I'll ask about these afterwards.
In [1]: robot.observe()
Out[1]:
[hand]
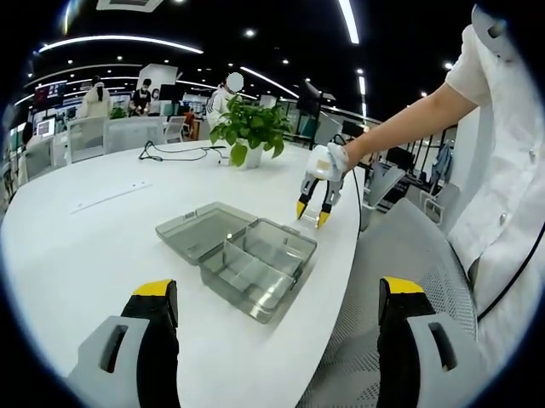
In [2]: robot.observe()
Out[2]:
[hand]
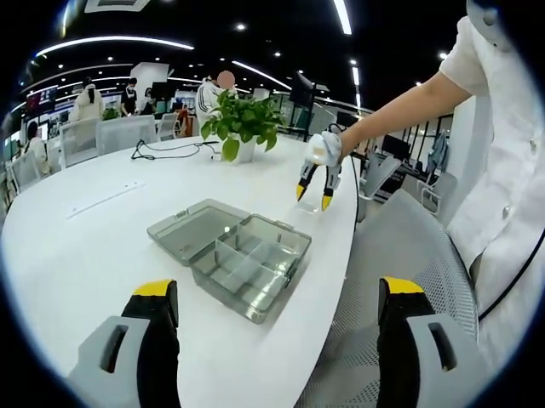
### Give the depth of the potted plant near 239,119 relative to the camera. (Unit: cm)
~62.8cm

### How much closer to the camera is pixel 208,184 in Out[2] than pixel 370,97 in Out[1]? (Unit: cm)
353.4cm

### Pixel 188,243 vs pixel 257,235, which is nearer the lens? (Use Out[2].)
pixel 188,243

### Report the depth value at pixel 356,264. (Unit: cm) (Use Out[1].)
~32.6cm

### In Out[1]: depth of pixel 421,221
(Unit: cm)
~24.7cm

